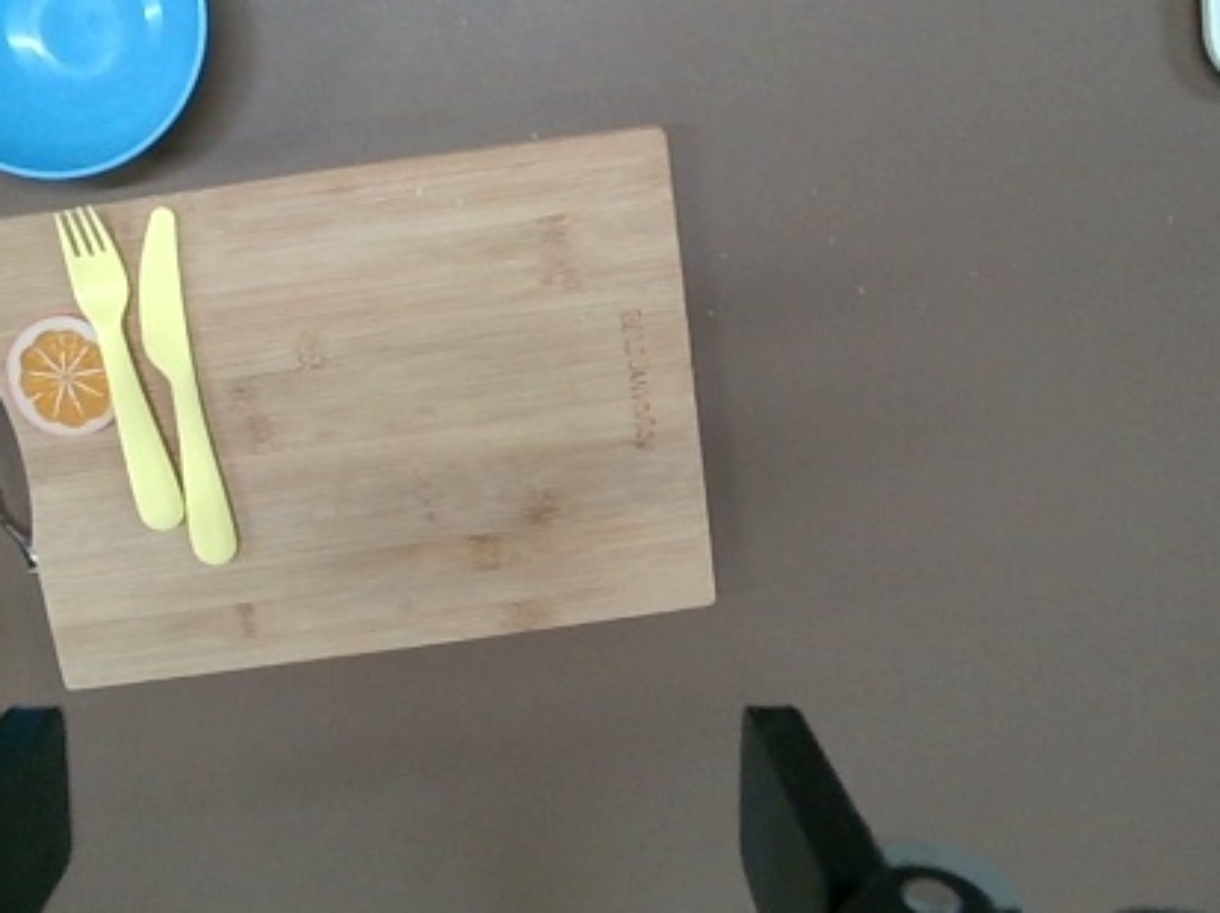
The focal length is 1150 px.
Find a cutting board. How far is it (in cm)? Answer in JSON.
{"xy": [447, 361], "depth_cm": 54.2}
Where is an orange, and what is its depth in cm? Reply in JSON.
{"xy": [60, 382], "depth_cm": 53.7}
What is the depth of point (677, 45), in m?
0.533
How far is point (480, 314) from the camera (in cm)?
53.8
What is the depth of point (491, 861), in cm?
60.1
